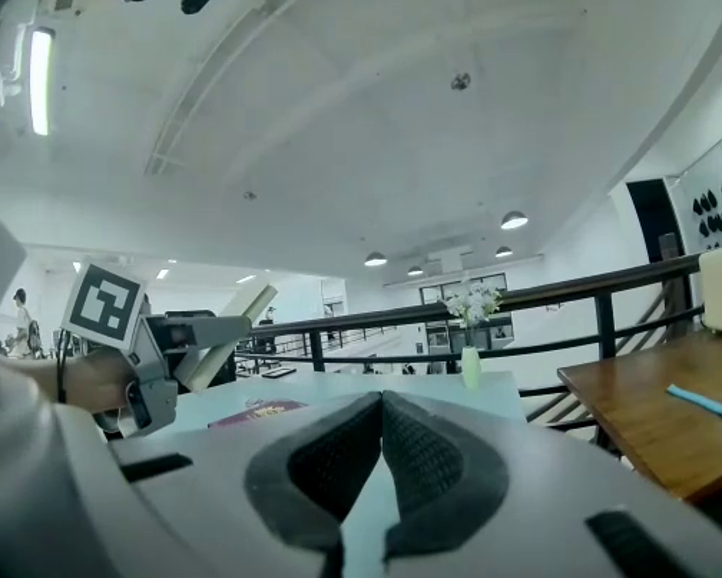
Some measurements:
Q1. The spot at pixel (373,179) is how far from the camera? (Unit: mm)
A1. 3402 mm.

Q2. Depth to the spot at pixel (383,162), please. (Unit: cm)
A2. Approximately 306.1 cm.

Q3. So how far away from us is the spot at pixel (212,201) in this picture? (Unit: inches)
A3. Somewhere near 106.4 in.

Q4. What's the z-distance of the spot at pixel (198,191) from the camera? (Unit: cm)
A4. It's 248.6 cm away.

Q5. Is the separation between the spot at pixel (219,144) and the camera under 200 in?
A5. yes

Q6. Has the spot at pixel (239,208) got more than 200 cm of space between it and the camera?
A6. yes

